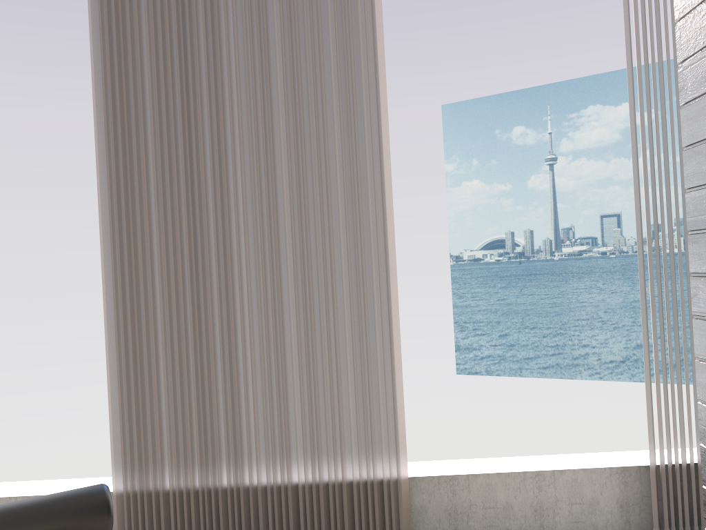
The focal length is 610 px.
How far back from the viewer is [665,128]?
2297 mm

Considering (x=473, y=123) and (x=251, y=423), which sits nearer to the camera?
(x=251, y=423)

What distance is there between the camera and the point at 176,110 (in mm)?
2344

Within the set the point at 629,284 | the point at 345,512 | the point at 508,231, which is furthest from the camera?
the point at 508,231

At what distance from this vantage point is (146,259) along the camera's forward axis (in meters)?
2.35

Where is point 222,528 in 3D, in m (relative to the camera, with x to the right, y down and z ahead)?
(-0.49, 1.00, 2.31)

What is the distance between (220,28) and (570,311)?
3014cm

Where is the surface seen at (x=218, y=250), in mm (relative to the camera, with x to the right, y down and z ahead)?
(-512, -57, 2333)

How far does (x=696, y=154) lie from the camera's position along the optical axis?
5.80 feet

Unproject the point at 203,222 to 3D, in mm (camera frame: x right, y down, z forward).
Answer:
(-573, -163, 2348)

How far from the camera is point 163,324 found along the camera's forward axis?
232 centimetres

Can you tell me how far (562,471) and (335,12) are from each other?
6.47 ft

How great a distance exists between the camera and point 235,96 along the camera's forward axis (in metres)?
2.35

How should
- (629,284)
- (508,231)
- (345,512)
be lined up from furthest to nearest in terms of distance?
(508,231), (629,284), (345,512)

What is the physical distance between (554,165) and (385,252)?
30162 millimetres

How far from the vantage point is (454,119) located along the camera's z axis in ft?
108

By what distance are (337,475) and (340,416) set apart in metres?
0.22

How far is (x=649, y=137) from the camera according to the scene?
2303 mm

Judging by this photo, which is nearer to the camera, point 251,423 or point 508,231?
point 251,423

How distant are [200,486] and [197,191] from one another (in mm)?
1119

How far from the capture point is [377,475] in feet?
7.59

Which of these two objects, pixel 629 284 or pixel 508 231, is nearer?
pixel 629 284

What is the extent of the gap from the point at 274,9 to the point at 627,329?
29884 mm
